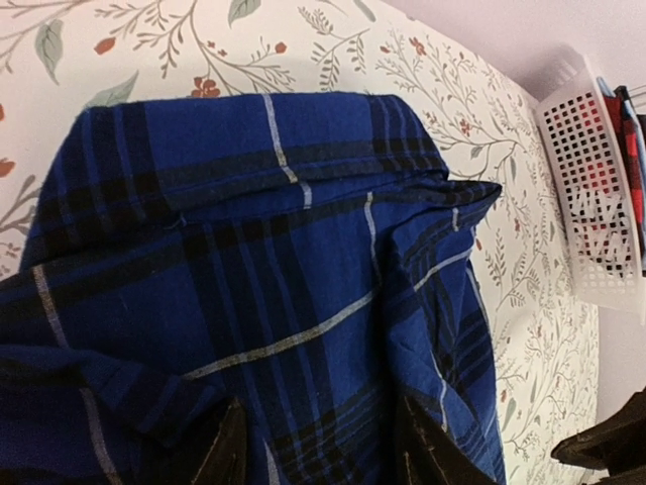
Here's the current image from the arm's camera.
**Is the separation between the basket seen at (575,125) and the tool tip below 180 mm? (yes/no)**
No

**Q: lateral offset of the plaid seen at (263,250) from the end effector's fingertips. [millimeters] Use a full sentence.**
In the left-right direction, the plaid seen at (263,250) is displaced from the claw by 19 mm to the left.

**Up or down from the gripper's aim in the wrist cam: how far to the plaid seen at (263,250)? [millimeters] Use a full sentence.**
For the arm to point straight at the plaid seen at (263,250), its up/down shift in the gripper's own frame is 35 mm up.

